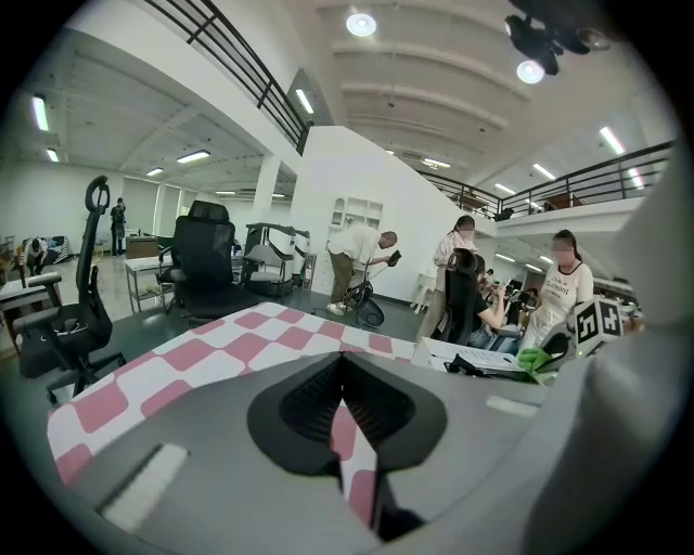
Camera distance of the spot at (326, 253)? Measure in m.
I'd say 2.892 m.

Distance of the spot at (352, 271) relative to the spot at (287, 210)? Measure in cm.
415.8 cm

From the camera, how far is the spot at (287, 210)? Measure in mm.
Somewhere near 5149 mm.

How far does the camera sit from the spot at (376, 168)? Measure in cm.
Estimated at 287.5 cm.

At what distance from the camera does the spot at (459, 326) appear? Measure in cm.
It's about 101.2 cm away.

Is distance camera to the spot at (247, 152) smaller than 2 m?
nope

